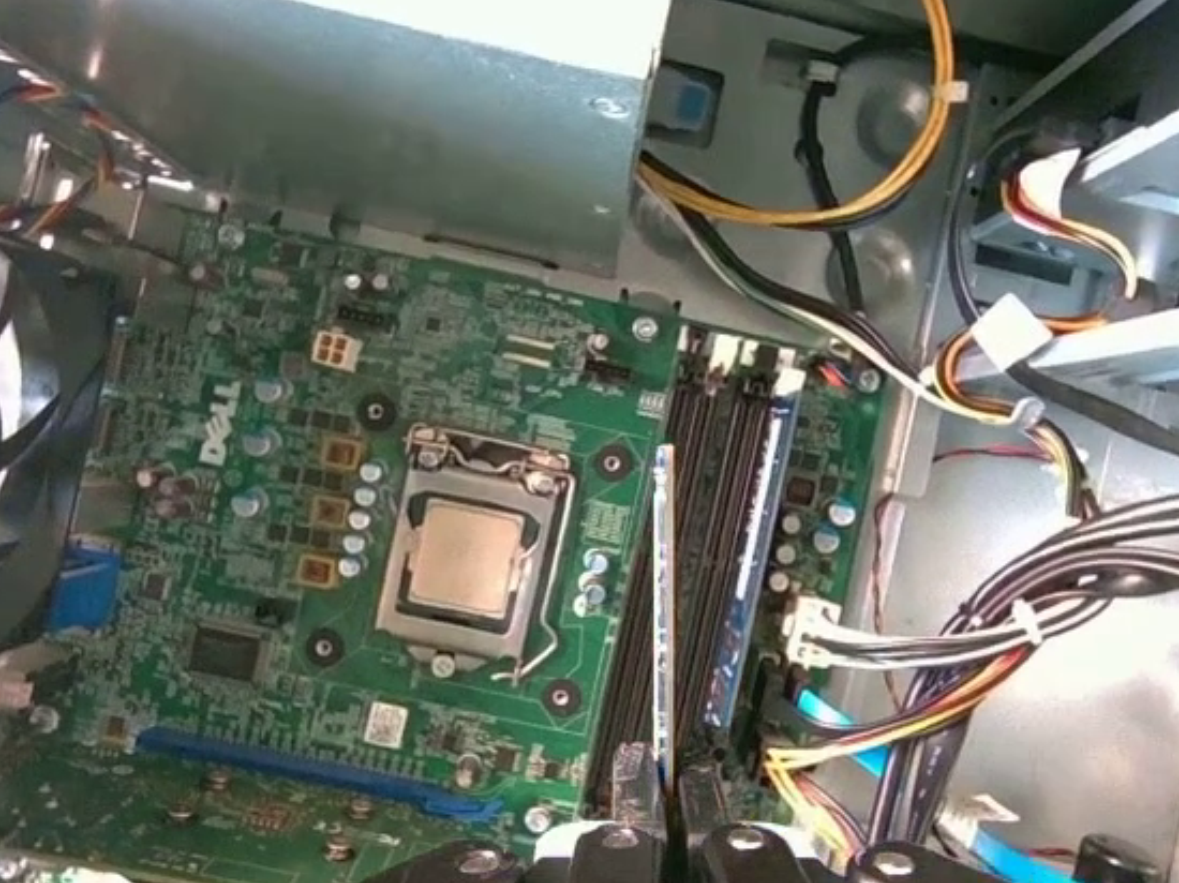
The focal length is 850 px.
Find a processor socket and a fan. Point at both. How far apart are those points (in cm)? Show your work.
Processor socket: at (485, 502), depth ≈ 26.1 cm
Fan: at (20, 352), depth ≈ 19.7 cm
Offset in the image plane ≈ 10.7 cm
Depth offset = 26.1 - 19.7 = 6.4 cm
Distance = √(offset in the image plane² + depth offset²) = √(10.7² + 6.4²) = 12.5 cm
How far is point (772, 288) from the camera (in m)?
0.266
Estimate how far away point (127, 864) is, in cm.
19.2
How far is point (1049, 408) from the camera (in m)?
0.254
